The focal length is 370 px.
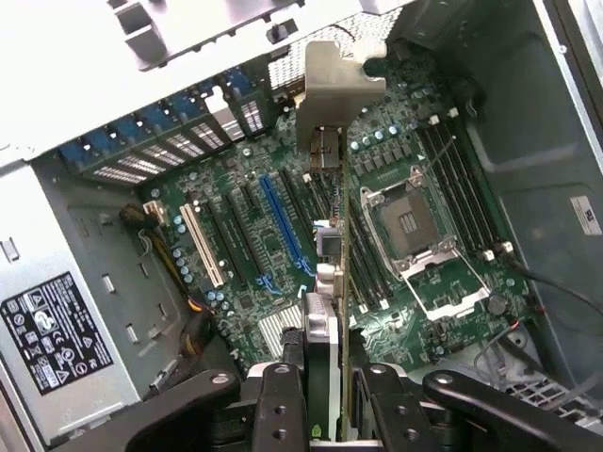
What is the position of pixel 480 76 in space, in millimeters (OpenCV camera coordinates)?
(158, -135, 322)

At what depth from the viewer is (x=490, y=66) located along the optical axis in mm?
304

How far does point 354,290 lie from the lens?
37.3cm

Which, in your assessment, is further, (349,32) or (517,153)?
(517,153)

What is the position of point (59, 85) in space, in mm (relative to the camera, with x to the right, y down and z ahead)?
(-249, -151, 380)

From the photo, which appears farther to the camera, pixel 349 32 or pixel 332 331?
pixel 349 32

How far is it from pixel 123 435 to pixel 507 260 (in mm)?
382

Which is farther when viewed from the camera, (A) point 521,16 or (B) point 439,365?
(B) point 439,365

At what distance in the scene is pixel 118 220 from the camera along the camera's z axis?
12.16 inches

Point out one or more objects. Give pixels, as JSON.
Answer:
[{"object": "silver bracket", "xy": [331, 93]}]

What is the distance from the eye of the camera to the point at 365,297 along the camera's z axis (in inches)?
14.66

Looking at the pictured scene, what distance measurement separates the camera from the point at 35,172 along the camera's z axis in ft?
0.747

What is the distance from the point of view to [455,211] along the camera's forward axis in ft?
1.232

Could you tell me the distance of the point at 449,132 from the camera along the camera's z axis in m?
0.370

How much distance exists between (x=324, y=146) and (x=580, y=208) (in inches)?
9.59

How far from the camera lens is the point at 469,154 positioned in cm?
37.4

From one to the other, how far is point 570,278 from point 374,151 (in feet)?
0.679
